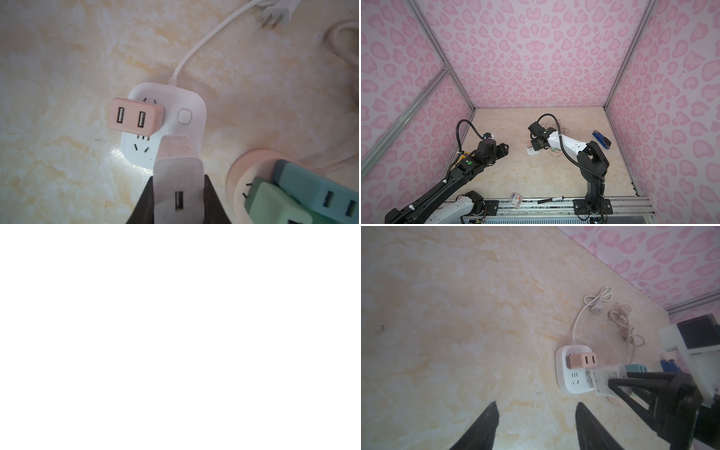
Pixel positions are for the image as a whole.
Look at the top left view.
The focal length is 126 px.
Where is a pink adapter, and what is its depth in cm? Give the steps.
Pixel: (133, 118)
Endpoints: (132, 133), (138, 101)
Span in pixels = √((138 - 132)² + (133 - 101)²) = 33 px
True span ≈ 2.6 cm
Distance from the camera = focal length × true span / span in pixels = 126 × 2.6 / 33 = 9.9 cm
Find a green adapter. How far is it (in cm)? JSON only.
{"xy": [272, 203], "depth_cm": 11.3}
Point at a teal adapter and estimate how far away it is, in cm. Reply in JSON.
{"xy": [311, 186], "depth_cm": 10.3}
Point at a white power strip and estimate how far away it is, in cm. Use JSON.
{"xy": [175, 101], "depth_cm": 14.8}
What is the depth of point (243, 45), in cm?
16.9
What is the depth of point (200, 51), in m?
0.17
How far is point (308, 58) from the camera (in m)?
0.17
